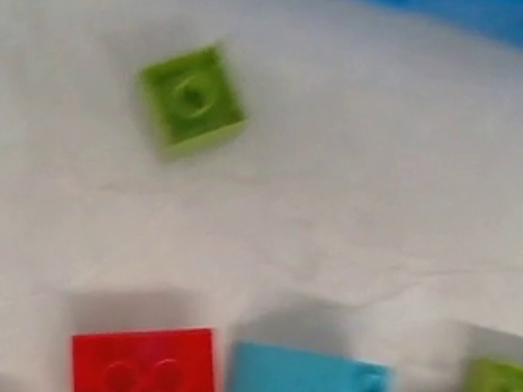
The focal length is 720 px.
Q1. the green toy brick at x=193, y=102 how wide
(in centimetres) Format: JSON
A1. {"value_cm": 3}

